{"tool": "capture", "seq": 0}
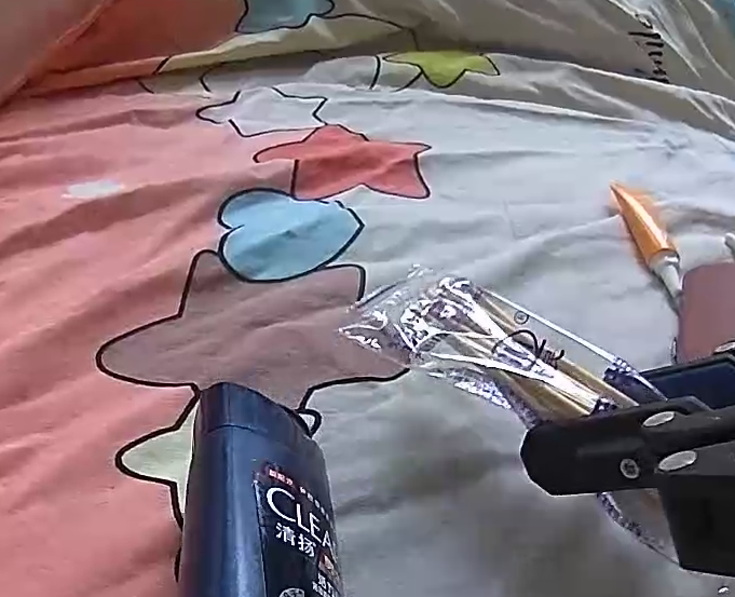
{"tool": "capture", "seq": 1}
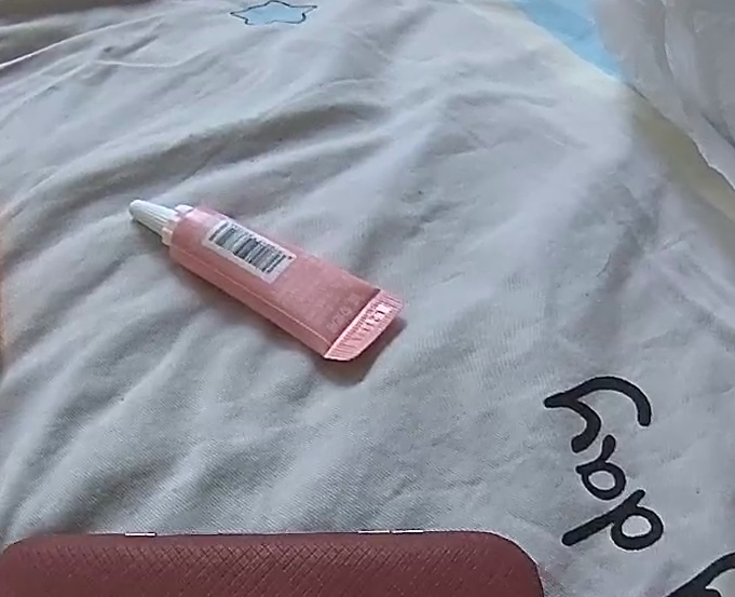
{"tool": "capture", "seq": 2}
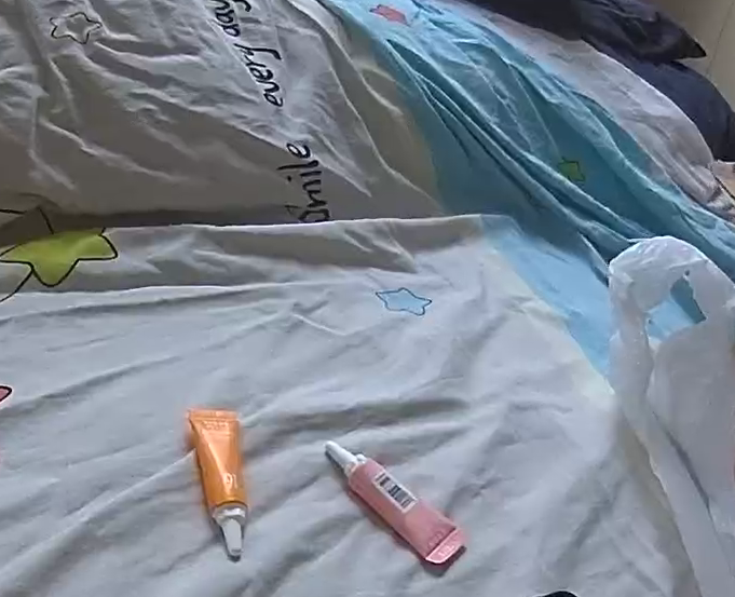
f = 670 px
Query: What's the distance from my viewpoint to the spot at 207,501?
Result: About 25.8 cm
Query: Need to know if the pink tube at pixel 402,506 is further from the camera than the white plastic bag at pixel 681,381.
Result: No
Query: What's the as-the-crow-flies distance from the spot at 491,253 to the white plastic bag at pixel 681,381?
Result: About 18.5 cm
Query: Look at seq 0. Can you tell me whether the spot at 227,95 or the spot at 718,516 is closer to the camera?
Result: The spot at 718,516
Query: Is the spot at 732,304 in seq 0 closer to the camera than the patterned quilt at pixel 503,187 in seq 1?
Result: No
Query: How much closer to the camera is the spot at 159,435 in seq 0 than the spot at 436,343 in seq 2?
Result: 20.1 cm
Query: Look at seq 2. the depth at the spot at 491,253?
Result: About 50.3 cm
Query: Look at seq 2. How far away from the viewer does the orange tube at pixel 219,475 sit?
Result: About 26.4 cm
